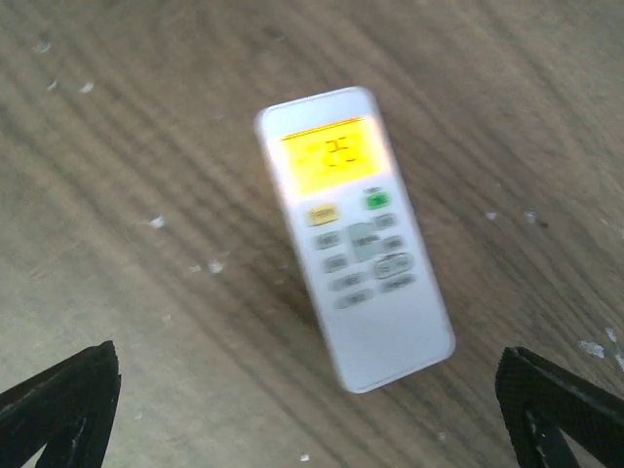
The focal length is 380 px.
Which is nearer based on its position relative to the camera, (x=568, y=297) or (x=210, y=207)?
(x=210, y=207)

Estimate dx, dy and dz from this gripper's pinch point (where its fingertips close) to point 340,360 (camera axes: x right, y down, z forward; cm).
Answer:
(1.1, 1.9, 6.7)

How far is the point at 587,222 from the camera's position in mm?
208

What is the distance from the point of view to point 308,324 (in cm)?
17.7

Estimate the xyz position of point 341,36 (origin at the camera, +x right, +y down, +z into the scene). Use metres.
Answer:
(0.016, -0.102, 0.195)

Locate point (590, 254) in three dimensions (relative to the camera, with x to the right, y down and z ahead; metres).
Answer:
(0.154, 0.012, 0.207)

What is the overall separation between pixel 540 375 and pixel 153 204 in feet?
0.513

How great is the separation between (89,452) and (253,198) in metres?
0.118

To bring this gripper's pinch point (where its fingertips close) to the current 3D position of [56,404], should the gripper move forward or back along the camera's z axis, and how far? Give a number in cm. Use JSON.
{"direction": "back", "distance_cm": 2.5}

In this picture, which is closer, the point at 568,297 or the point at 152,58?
the point at 152,58

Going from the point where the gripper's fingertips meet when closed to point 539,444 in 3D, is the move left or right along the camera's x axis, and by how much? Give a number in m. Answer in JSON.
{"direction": "right", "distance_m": 0.046}

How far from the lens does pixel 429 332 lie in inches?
6.61

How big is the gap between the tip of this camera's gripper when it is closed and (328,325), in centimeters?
6.8

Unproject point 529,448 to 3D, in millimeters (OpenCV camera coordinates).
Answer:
(46, 45, 79)

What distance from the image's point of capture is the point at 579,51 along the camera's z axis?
0.720ft

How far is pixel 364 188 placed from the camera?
6.71 inches

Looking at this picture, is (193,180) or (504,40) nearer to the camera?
(193,180)

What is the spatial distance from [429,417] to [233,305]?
10.8cm

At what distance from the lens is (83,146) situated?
0.168 metres

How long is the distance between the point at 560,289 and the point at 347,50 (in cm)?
16.9

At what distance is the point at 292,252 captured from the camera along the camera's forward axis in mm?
179

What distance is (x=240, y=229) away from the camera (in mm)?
176

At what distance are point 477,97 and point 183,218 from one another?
0.166 meters

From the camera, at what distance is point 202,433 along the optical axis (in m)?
0.164

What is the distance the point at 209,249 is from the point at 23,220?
0.079 m
